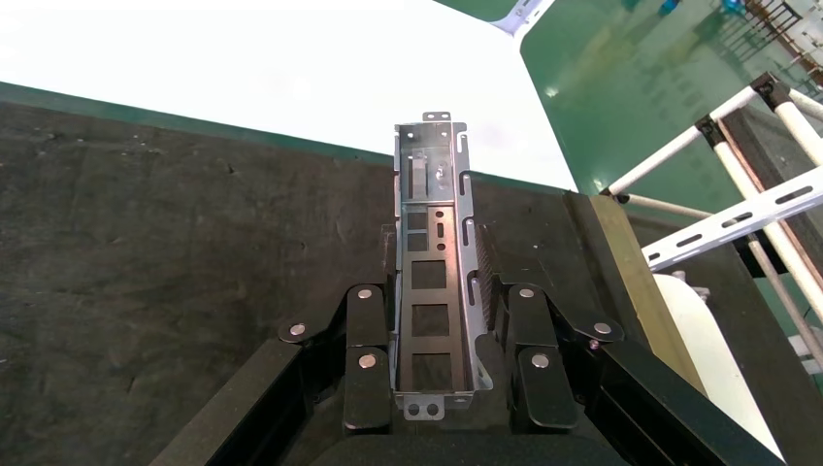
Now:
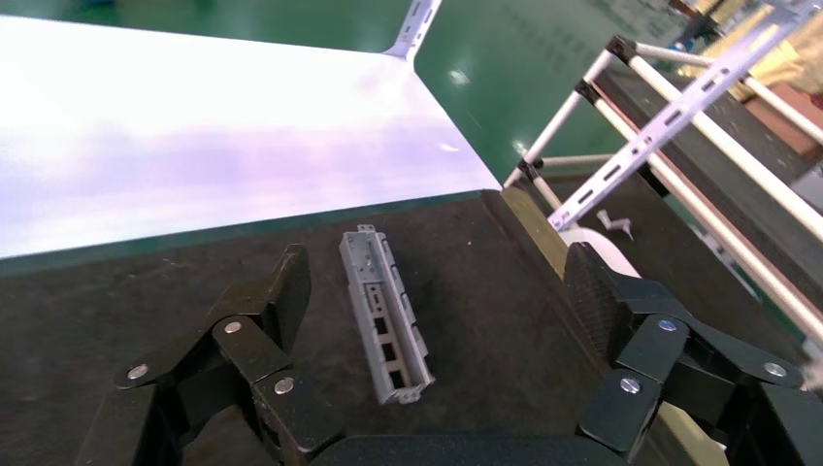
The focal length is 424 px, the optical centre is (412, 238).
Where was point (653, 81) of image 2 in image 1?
[801, 136]
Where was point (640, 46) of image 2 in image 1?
[793, 93]
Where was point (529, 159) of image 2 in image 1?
[614, 190]
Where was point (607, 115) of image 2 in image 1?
[726, 162]
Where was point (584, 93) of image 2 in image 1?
[705, 131]
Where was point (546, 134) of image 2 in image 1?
[643, 168]
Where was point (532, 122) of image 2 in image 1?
[625, 157]
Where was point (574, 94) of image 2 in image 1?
[690, 130]
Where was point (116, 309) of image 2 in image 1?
[38, 173]
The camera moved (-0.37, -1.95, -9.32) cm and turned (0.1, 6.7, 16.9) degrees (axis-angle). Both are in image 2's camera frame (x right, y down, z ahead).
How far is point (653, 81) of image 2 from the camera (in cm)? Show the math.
In image 1: (801, 136)
Lens distortion: small
Without the rotation = (801, 136) rotated by (-0.1, -6.7, -16.9) degrees = (678, 53)
Shift in y = 53 - 81 = -28 px
Pixels from centre = 53 - 238 = -185 px
Depth = (focal length · move down - pixels from centre · move ahead) / shift = (424 · (-1.95) - (-185) · (-9.32)) / (-28) = (-826.8 - 1724.2) / (-28) = -2551 / (-28) = 91.1 cm
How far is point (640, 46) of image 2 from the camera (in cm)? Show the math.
In image 1: (793, 93)
Lens distortion: small
Without the rotation = (793, 93) rotated by (-0.1, -6.7, -16.9) degrees = (661, 17)
Shift in y = 17 - 46 = -29 px
Pixels from centre = 17 - 238 = -221 px
Depth = (focal length · move down - pixels from centre · move ahead) / shift = (424 · (-1.95) - (-221) · (-9.32)) / (-29) = (-826.8 - 2059.72) / (-29) = -2886.52 / (-29) = 99.5 cm
